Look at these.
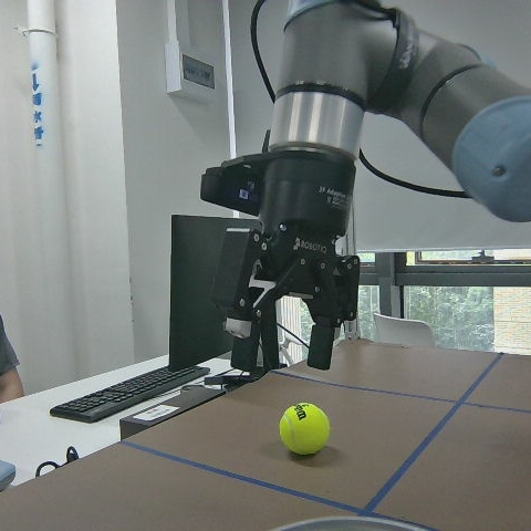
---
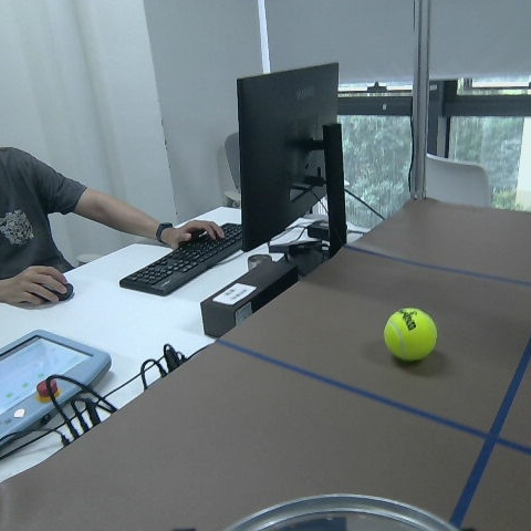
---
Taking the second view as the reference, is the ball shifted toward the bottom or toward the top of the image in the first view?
toward the bottom
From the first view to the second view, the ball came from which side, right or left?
left
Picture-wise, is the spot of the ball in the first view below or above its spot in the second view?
below
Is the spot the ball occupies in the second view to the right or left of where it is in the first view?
right
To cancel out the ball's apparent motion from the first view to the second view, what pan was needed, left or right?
right
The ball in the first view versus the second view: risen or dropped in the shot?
dropped
